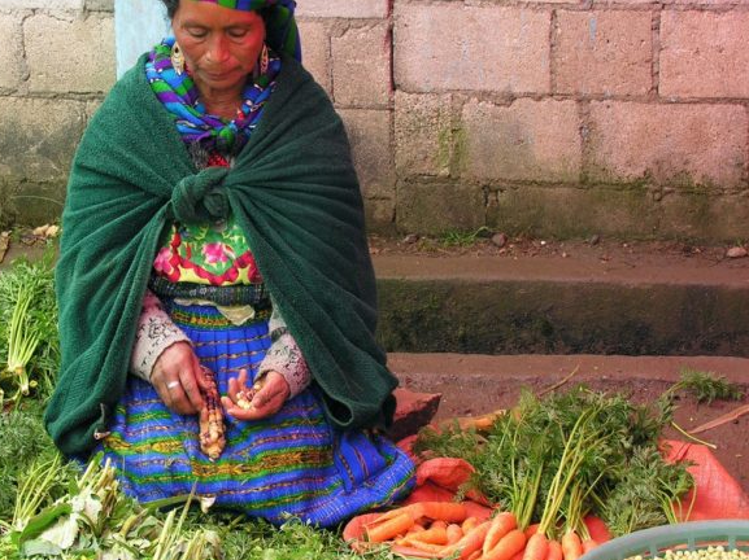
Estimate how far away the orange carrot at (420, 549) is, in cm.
321.5
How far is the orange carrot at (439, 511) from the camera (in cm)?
340.0
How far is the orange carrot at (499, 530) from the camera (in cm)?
326.6
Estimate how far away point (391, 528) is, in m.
3.277
